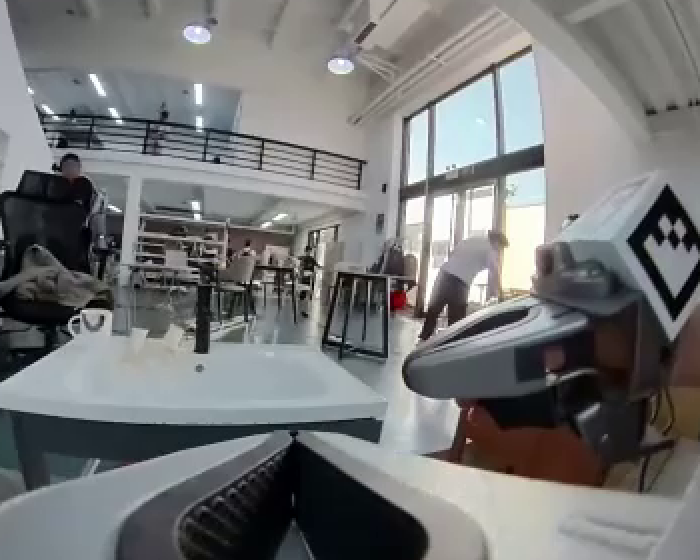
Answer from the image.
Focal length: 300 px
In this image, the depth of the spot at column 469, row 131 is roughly 5060 mm.
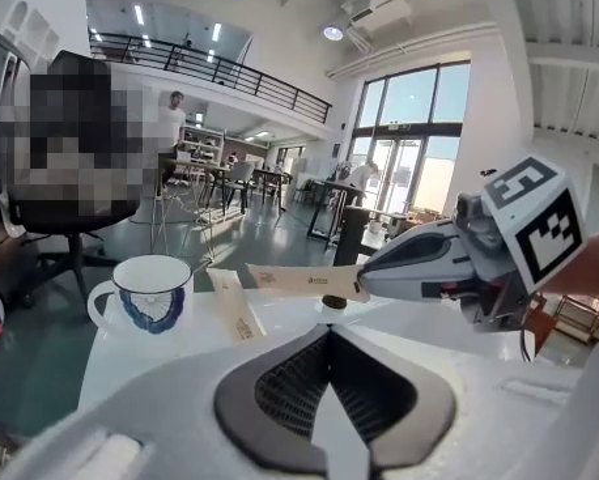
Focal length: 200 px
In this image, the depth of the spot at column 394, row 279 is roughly 153 mm.
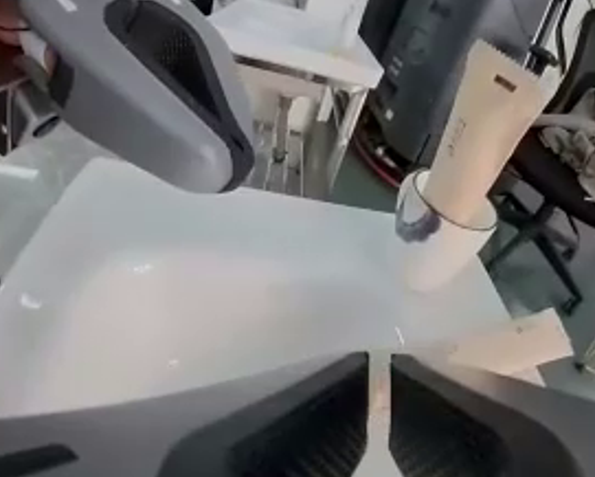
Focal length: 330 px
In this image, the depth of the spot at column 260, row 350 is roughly 234 mm.
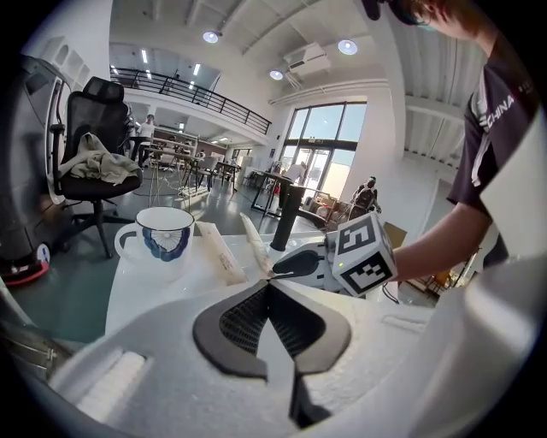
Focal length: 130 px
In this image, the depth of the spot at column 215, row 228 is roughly 299 mm.
